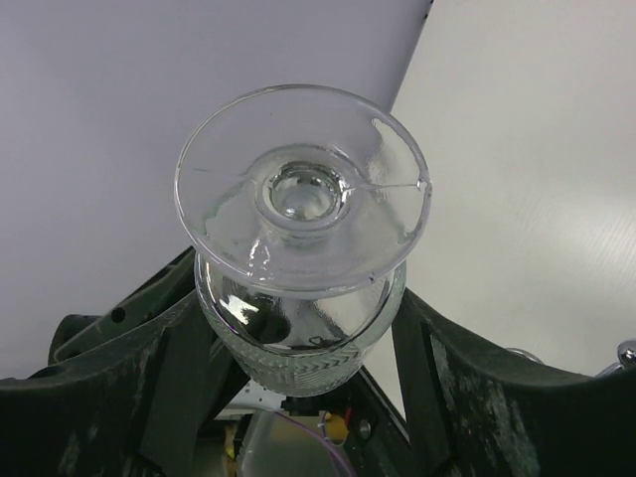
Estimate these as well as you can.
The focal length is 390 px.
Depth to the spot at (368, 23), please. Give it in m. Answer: 0.788
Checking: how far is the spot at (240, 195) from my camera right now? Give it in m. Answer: 0.096
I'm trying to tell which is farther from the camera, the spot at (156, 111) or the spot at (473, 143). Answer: spot at (156, 111)
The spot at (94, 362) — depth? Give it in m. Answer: 0.078
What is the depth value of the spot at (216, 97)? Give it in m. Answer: 0.739
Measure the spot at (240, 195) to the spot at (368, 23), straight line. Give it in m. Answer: 0.823
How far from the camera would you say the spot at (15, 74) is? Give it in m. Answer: 0.620
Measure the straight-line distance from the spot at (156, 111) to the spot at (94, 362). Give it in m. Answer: 0.731
